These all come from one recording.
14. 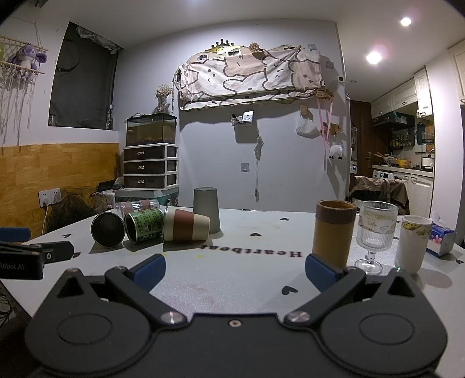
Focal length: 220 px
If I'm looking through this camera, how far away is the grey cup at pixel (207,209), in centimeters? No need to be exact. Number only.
55
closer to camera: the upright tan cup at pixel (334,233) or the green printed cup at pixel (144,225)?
upright tan cup
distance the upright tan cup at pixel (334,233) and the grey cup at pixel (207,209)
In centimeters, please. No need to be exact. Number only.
33
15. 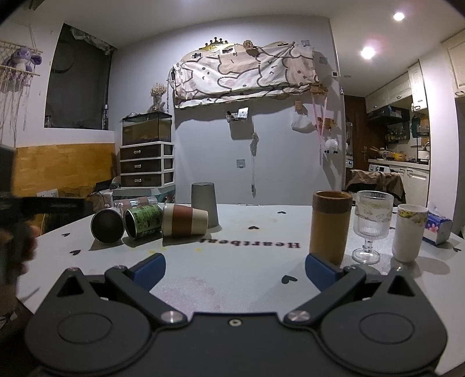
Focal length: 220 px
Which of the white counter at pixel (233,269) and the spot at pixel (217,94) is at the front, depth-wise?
white counter at pixel (233,269)
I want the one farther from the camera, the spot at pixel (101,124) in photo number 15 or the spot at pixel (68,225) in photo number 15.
spot at pixel (101,124) in photo number 15
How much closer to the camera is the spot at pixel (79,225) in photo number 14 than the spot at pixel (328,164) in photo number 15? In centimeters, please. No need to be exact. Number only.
70
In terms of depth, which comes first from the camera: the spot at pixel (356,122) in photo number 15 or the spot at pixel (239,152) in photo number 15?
spot at pixel (239,152) in photo number 15
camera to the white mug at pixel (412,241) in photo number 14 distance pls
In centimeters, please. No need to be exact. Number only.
28
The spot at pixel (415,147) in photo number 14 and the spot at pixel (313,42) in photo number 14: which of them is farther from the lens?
spot at pixel (415,147) in photo number 14
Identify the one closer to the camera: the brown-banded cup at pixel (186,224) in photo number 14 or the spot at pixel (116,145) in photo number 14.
brown-banded cup at pixel (186,224) in photo number 14
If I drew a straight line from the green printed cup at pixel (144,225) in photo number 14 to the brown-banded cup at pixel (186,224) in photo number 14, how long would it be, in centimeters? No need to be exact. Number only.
10
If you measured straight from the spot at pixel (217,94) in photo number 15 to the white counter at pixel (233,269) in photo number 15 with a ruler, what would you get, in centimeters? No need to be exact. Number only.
123
